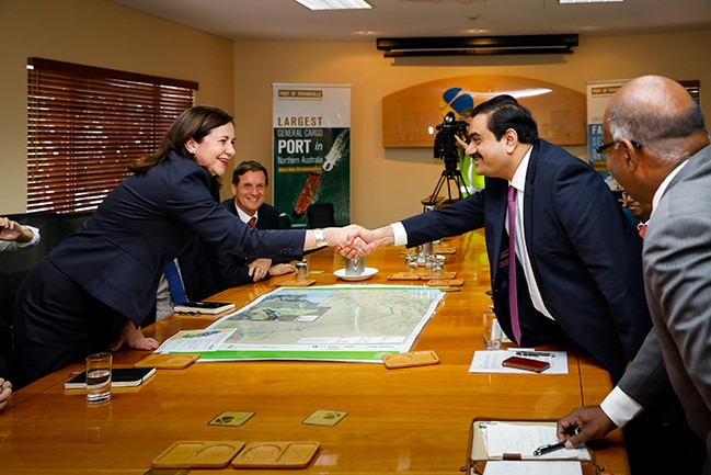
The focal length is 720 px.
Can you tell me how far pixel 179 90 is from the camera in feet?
24.4

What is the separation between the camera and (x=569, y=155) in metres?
2.17

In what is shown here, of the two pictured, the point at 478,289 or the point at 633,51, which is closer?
the point at 478,289

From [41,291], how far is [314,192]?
6.09 meters

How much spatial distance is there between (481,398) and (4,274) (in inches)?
72.9

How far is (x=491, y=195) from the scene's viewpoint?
2.35 m

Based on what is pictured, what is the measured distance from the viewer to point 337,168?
8328 mm

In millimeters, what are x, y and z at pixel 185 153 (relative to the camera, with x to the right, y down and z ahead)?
(-574, -285, 2430)

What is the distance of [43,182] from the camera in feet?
18.6

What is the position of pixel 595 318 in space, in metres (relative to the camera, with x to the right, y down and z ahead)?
(0.66, 0.22, 1.98)

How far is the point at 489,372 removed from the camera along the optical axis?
1.89 meters

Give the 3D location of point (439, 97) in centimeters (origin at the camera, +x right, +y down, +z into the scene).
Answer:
(98, -162, 831)

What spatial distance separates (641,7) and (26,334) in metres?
6.17

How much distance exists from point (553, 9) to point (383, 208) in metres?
3.07

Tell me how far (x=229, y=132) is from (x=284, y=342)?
77 centimetres

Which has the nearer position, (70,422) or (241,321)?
(70,422)

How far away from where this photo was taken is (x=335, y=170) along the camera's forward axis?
8.33 m

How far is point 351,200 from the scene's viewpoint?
340 inches

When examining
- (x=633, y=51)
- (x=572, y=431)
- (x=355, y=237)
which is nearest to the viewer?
(x=572, y=431)

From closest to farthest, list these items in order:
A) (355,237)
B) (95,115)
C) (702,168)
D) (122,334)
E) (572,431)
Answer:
(702,168) → (572,431) → (122,334) → (355,237) → (95,115)

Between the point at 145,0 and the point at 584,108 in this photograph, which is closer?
the point at 145,0

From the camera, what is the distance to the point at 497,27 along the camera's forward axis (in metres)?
7.59

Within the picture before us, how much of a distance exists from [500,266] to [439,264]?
3.58ft
